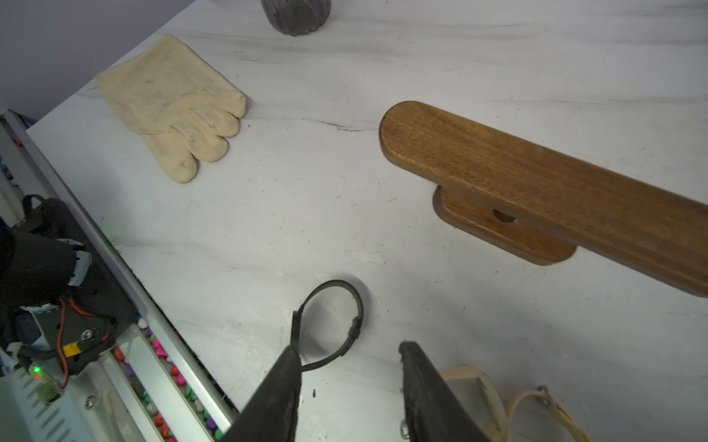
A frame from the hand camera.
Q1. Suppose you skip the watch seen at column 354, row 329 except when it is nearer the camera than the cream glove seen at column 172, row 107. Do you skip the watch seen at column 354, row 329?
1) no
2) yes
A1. 1)

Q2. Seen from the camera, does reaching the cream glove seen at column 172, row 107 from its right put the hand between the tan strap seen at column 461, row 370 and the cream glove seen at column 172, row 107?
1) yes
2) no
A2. 1)

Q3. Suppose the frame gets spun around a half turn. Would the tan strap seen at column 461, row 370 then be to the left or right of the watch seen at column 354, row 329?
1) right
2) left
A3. 2)

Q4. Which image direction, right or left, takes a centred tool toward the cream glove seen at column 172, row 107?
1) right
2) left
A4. 2)

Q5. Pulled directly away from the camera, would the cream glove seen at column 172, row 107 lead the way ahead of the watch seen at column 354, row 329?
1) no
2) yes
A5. 2)

